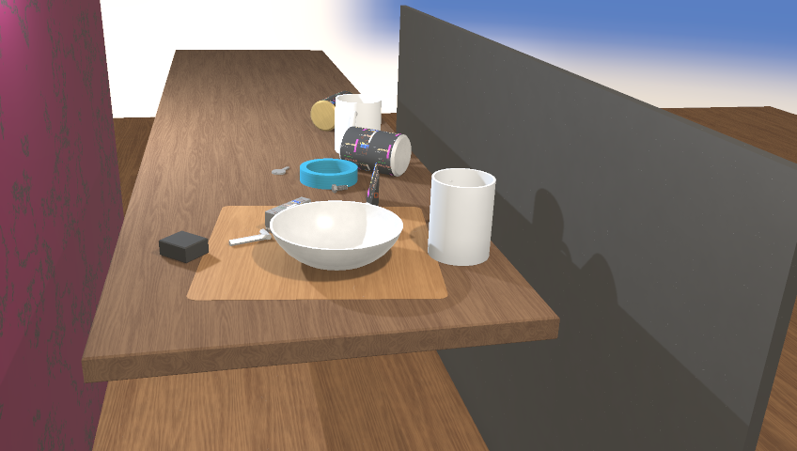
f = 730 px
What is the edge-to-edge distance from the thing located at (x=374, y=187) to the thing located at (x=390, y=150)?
93 millimeters.

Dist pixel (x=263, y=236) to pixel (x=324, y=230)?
84 millimeters.

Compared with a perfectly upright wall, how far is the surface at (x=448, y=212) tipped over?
0 degrees.

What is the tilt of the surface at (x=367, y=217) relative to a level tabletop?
59 degrees.

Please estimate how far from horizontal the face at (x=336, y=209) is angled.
65 degrees.

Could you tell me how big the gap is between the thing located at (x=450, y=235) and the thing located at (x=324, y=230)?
38 millimeters.

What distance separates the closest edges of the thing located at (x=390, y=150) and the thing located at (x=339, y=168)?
5 millimeters.

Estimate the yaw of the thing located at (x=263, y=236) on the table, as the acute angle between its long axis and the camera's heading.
57 degrees.

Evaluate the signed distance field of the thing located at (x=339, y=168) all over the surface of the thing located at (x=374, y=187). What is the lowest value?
61 millimeters.

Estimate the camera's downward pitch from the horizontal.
22 degrees.

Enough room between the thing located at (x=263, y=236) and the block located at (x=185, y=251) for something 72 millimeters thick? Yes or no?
No.

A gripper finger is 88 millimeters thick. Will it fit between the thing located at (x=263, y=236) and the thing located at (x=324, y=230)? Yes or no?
No.

